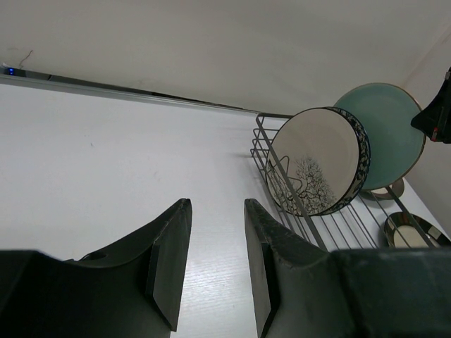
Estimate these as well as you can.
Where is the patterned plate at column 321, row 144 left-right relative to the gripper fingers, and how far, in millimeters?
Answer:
Probably 181 mm right.
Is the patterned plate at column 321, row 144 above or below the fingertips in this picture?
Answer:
In the picture, the patterned plate at column 321, row 144 is above the fingertips.
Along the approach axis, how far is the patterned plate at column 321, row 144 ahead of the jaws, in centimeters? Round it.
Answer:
About 28 cm along the axis.
